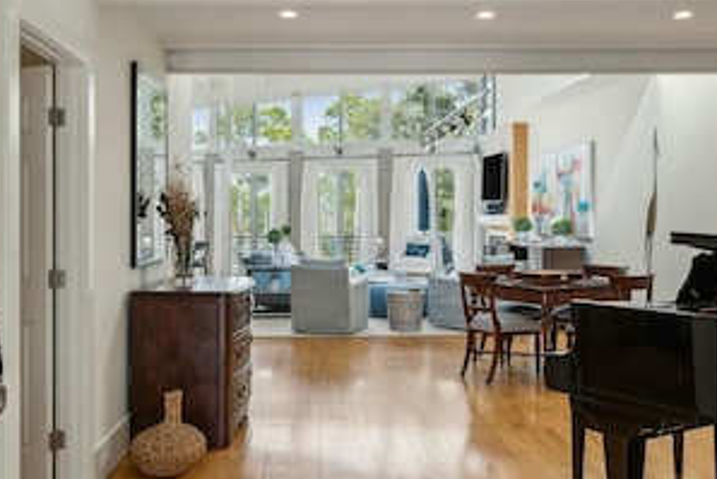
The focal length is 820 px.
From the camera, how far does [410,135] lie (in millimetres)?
14303

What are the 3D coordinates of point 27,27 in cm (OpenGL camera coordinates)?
(-127, 81, -309)

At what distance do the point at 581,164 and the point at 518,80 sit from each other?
8.61 ft

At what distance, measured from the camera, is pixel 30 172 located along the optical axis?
3.73 m

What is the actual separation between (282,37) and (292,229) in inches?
352

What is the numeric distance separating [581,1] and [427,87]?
1010cm

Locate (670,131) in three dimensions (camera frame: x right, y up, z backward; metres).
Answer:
(2.85, 0.99, -7.64)

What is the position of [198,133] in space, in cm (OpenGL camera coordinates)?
(-279, 184, -1415)

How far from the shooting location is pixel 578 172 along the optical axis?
998 cm

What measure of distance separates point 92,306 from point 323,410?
219cm

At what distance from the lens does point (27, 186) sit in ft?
12.2

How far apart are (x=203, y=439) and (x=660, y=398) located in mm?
2337

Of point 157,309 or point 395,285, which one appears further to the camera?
point 395,285

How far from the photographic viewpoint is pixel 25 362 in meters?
3.75

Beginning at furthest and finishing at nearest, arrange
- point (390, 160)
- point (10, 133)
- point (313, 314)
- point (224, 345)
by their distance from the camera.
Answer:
point (390, 160) > point (313, 314) > point (224, 345) > point (10, 133)

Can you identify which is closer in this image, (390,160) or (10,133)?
(10,133)

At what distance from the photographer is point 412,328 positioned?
9.31 meters

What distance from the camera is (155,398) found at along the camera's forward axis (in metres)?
4.46

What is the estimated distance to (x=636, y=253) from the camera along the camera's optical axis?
27.4ft

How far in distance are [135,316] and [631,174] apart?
5.86 meters

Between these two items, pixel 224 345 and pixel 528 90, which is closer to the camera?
pixel 224 345

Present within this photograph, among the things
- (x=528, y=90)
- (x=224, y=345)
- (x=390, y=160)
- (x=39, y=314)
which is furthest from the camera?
(x=390, y=160)

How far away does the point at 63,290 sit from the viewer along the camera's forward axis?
3.71 m
